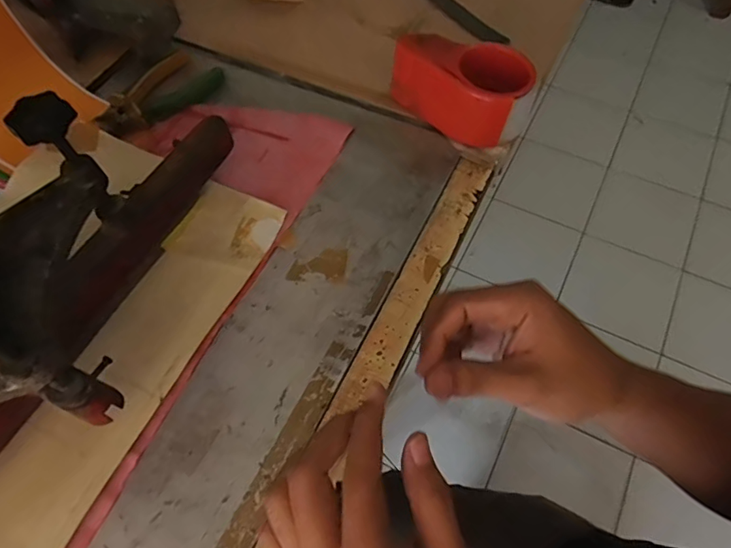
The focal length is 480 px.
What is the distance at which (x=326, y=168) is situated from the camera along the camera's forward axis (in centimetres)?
48.9

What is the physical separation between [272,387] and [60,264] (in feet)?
0.54

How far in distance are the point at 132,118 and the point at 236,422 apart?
13.39 inches

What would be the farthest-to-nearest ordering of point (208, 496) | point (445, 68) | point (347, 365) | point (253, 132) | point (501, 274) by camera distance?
point (501, 274)
point (253, 132)
point (445, 68)
point (347, 365)
point (208, 496)

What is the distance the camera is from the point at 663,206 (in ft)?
5.31

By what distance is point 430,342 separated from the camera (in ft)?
0.93

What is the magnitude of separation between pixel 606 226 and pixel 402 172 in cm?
129.6

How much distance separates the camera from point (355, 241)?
44.0 cm

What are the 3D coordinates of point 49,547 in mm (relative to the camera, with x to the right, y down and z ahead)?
(-211, 183, 320)

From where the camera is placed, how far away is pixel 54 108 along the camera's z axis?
294 mm

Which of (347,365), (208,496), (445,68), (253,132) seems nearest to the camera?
(208,496)

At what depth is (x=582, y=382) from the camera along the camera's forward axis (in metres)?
0.28

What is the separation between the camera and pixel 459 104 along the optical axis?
1.512 ft

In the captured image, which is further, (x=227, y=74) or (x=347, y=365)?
(x=227, y=74)

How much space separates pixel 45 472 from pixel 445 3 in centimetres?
63.9

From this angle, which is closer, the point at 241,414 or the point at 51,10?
the point at 241,414

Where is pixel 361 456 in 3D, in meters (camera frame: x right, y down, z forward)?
(-0.002, 0.086, 0.225)

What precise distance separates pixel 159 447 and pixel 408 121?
38.4 cm

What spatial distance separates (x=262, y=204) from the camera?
0.46 metres

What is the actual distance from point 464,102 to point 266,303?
0.26 m

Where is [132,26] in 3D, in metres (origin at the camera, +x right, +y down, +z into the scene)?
(-0.256, -0.271, 0.546)

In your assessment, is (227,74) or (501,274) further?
(501,274)

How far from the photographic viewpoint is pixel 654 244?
151.9cm
